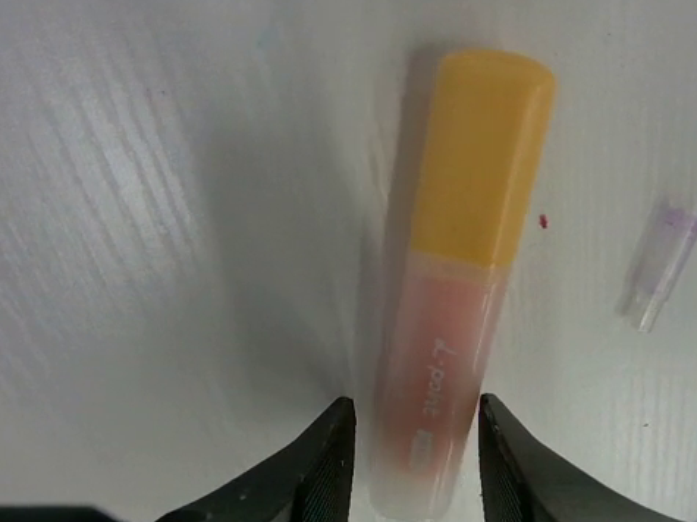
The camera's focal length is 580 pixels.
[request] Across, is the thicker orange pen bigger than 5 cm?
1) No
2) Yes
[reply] 1) No
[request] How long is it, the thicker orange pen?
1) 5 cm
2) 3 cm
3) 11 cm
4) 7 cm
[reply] 3) 11 cm
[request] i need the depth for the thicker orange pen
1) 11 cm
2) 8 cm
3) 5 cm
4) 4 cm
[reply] 1) 11 cm
